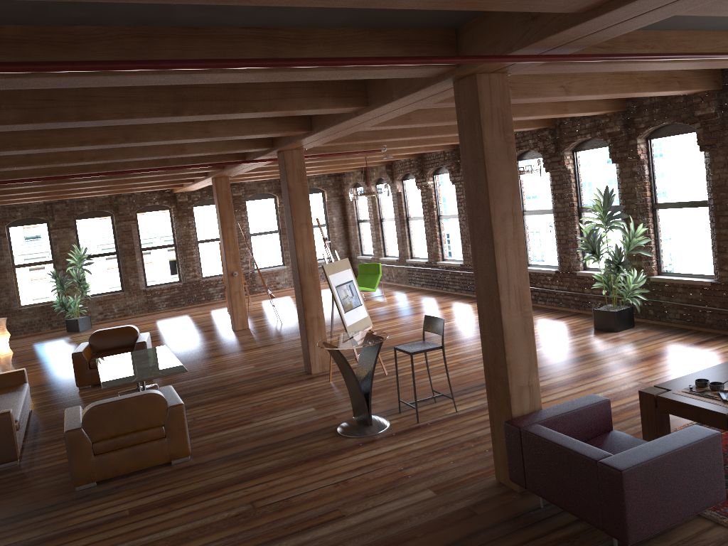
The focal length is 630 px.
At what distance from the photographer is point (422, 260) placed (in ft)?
49.9

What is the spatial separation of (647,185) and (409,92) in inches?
218

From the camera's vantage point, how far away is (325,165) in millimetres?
13411

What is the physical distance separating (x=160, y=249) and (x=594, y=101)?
12.0 metres

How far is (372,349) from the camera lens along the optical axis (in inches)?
251

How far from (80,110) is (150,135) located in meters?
1.61

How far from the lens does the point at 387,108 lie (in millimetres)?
5672

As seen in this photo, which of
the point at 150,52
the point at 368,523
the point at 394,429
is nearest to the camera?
the point at 150,52

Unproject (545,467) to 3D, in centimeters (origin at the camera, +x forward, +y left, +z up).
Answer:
(416, -120, -148)

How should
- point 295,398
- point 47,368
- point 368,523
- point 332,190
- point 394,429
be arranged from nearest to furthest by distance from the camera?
point 368,523
point 394,429
point 295,398
point 47,368
point 332,190

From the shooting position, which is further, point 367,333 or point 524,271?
point 367,333

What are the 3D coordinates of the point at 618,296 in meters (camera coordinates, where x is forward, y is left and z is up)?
(9.19, -3.72, -0.76)

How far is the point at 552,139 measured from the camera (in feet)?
34.1

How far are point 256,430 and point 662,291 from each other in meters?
6.03

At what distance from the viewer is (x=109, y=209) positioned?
16063mm

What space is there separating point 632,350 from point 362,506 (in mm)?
4719

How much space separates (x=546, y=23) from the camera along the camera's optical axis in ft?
11.8

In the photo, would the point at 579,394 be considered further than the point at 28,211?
No

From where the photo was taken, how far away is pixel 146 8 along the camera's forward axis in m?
3.23

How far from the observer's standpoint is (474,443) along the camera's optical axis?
18.6ft

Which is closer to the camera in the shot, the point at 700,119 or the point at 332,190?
the point at 700,119

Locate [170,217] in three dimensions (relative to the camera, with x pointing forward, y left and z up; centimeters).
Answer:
(1691, 518, 70)

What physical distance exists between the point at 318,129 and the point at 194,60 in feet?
12.7
